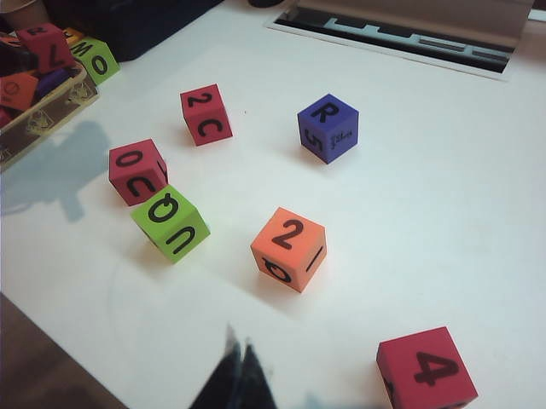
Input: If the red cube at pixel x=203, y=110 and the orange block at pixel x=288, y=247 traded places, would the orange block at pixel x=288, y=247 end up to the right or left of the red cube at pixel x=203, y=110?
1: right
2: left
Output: 2: left
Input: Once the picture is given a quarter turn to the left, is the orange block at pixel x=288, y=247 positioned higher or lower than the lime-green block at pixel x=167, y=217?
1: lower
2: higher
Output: 2: higher
